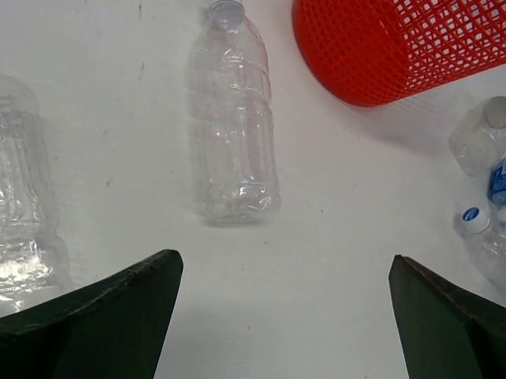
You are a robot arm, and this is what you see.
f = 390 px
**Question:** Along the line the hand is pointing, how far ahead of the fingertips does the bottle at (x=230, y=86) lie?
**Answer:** 24.5 cm

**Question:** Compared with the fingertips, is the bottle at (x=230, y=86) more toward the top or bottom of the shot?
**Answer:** top

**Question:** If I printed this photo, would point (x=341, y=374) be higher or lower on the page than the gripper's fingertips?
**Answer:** lower

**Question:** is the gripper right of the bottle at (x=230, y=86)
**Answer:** yes

